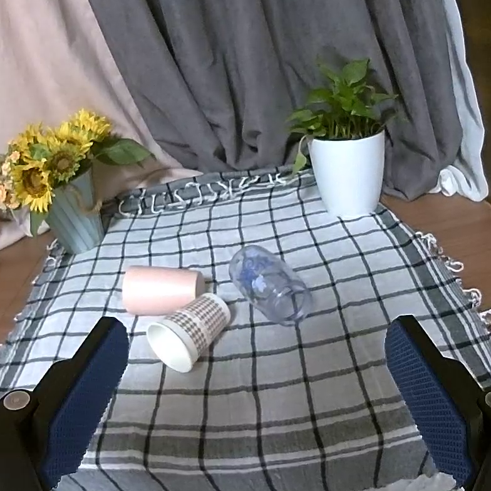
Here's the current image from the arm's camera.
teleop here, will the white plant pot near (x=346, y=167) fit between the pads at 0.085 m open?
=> No
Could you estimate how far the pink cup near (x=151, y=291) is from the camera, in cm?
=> Roughly 51.1 cm
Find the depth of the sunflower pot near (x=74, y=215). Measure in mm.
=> Roughly 703 mm
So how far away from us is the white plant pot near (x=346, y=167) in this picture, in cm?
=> Roughly 63.6 cm
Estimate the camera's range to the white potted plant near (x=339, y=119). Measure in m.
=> Roughly 0.642 m
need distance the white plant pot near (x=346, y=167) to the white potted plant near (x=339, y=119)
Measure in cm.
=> Roughly 8.6 cm
